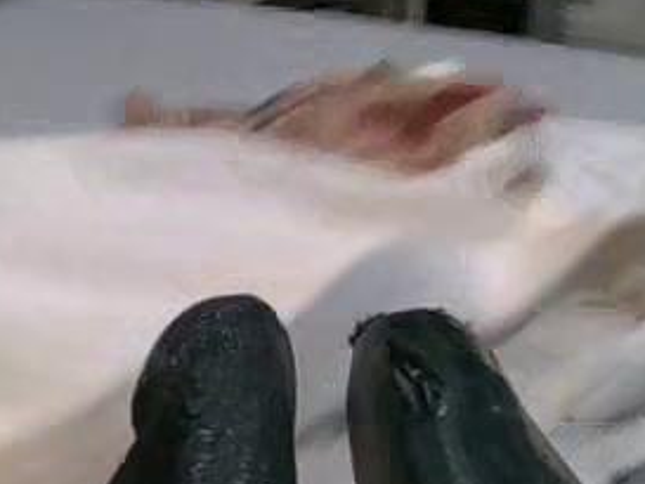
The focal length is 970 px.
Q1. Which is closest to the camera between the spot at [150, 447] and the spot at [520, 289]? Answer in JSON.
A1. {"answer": "spot at [150, 447]"}

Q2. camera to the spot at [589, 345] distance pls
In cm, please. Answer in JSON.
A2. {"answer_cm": 25.7}

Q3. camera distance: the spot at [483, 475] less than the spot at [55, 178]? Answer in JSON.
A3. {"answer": true}

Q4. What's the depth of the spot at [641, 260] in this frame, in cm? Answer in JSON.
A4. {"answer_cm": 26.7}

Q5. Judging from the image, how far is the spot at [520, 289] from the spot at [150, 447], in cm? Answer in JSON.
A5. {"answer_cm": 19.1}

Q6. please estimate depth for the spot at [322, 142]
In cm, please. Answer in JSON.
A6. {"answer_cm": 35.7}

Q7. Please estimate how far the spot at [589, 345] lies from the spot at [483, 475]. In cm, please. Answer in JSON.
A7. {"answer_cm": 19.9}

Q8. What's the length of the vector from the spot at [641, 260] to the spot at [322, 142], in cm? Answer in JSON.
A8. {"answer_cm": 13.1}

